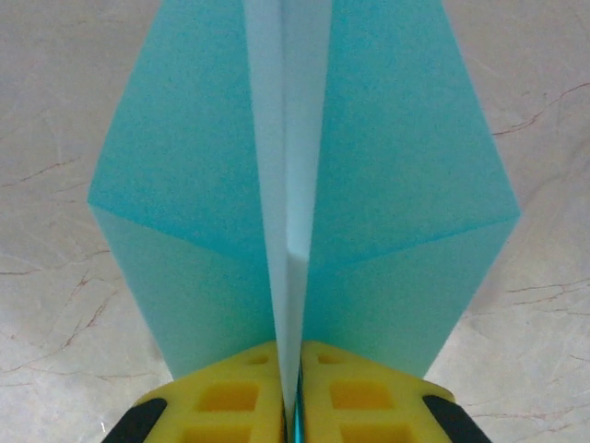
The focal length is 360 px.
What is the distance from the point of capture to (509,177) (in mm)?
106

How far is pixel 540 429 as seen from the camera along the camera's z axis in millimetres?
119

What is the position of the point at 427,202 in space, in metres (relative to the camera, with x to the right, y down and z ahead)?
(0.037, -0.005, 0.097)

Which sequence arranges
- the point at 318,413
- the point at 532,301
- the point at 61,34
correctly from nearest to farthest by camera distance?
1. the point at 318,413
2. the point at 61,34
3. the point at 532,301

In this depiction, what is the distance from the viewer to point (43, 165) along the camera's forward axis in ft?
0.316

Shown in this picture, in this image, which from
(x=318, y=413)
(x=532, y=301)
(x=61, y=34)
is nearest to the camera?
(x=318, y=413)

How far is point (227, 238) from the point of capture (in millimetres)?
90

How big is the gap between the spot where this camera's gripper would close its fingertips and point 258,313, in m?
0.015

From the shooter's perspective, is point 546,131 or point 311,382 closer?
point 311,382

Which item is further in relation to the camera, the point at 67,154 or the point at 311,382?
the point at 67,154

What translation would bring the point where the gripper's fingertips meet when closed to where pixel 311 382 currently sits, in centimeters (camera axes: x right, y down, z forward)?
(0.3, -0.5, -2.4)

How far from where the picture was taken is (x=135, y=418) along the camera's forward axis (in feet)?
0.192

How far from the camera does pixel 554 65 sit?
102 millimetres

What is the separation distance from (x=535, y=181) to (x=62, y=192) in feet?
0.443

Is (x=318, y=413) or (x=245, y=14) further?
(x=245, y=14)

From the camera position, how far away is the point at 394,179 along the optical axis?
0.095 m

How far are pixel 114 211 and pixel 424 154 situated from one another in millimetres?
83

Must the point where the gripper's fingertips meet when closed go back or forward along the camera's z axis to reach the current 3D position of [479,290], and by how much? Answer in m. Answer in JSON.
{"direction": "forward", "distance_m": 0.017}

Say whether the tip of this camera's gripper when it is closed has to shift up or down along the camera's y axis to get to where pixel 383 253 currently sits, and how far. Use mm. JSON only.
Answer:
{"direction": "up", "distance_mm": 27}

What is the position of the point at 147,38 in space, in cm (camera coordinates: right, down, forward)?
(-3.7, -4.8, 9.3)

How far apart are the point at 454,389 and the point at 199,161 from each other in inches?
4.12

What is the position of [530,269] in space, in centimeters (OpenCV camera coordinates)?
(7.4, 1.4, 11.0)

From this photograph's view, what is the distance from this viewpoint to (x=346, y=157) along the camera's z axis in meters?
0.094

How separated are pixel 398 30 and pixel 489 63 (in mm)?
28

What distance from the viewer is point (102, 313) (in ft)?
0.339

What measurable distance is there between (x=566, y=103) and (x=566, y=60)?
12 mm

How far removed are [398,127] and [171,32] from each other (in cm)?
6.4
